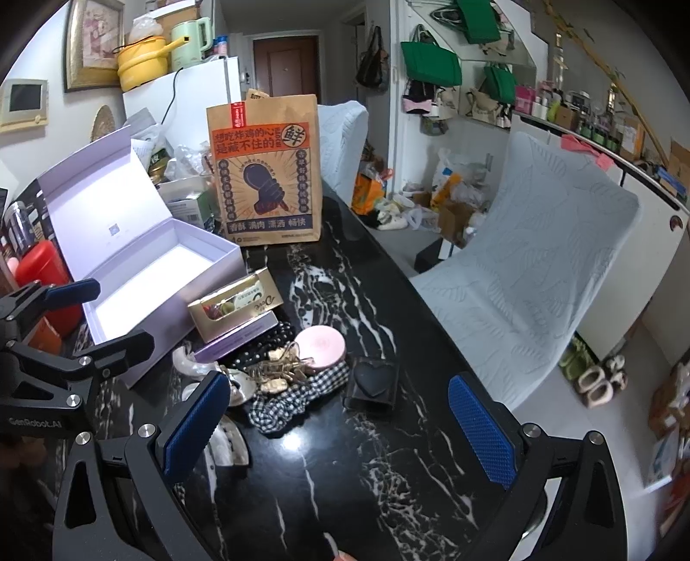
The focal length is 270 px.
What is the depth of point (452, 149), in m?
1.86
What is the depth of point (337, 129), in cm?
57.1
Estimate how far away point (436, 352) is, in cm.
26.6
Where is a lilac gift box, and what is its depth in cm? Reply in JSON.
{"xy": [152, 263], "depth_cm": 39.6}
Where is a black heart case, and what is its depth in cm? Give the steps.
Pixel: (372, 384)
Opposite edges: (348, 382), (397, 389)
Span in the image = sqrt((397 - 348)**2 + (389 - 382)**2) = 49 px
True span ~ 4.1 cm
Distance = focal length * true span / span in the image = 270 * 4.1 / 49 = 22.6 cm
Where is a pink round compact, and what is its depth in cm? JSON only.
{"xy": [322, 343], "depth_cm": 25.3}
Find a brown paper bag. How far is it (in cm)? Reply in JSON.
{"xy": [264, 141], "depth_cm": 30.9}
